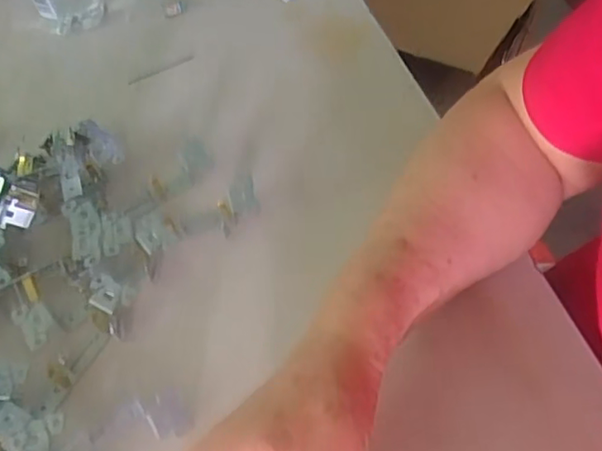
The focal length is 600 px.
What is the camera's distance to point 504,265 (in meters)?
0.38

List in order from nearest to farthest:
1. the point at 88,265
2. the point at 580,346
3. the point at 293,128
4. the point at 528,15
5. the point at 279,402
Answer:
the point at 279,402
the point at 580,346
the point at 88,265
the point at 293,128
the point at 528,15

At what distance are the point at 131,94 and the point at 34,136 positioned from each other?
3.30 inches

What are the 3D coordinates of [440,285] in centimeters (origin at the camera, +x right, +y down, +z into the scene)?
(7.8, 3.2, 33.6)

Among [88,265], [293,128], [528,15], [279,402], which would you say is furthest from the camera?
[528,15]

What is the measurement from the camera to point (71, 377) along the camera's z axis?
1.287 feet

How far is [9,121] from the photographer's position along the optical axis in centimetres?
51.0

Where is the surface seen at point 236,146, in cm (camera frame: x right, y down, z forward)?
(-4.9, -6.3, 46.6)

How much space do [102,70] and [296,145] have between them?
190mm

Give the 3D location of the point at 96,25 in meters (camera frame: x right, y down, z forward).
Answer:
(-0.194, -0.192, 0.564)

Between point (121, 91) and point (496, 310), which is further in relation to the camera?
point (121, 91)

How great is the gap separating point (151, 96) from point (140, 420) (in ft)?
0.87

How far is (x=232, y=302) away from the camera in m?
0.41

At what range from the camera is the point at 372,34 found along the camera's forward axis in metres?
0.53

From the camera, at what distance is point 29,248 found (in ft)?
1.45

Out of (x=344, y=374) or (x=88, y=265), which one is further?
(x=88, y=265)

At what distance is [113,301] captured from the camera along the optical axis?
39.4 cm

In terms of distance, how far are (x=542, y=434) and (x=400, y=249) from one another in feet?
0.45

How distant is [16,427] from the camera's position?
1.173ft

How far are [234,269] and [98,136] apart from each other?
0.14 metres

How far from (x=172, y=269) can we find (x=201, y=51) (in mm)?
209

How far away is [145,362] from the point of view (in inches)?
15.29
